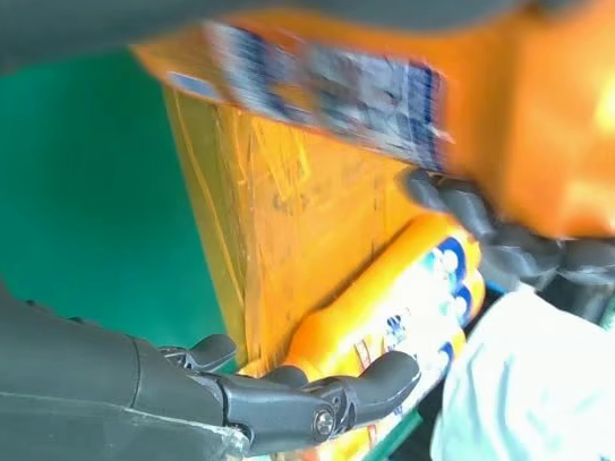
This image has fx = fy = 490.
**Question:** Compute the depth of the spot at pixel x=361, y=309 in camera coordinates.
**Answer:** roughly 48.2cm

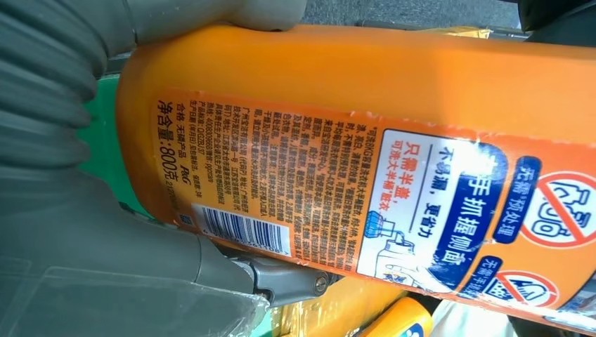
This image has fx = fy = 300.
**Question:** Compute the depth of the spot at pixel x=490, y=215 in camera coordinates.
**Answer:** roughly 6.8cm

